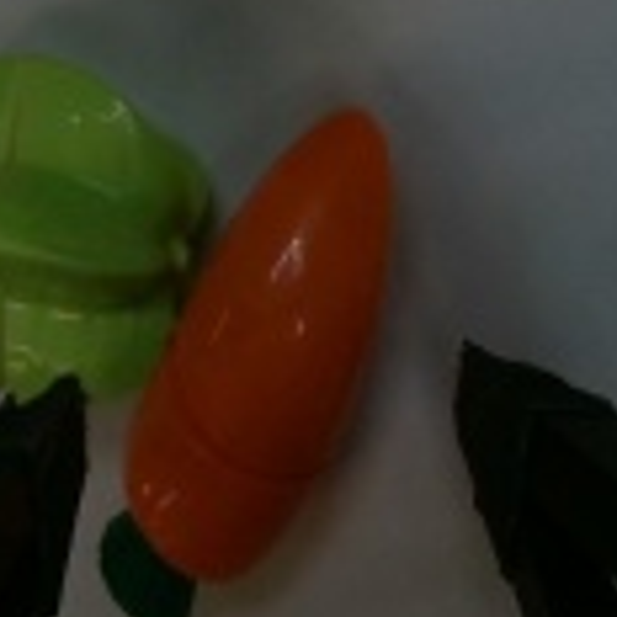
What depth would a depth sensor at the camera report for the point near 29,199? 0.154 meters
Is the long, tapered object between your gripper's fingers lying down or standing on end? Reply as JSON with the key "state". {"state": "lying down"}
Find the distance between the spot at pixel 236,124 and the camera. 0.180 meters
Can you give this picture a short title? Toy carrot between gripper fingers
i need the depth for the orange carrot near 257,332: 0.145 meters
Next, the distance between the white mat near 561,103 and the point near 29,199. 0.101 meters
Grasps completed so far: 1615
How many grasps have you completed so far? I have completed 1615 grasps so far.
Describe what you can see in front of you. A shiny orange toy that looks like a carrot lies on a pale surface, with a glossy green ridged object beside it on the left. Dark gripper fingers show at the lower left and right edges, and a dark green piece is at the carrot's lower end. The picture is dim and a little blurry.
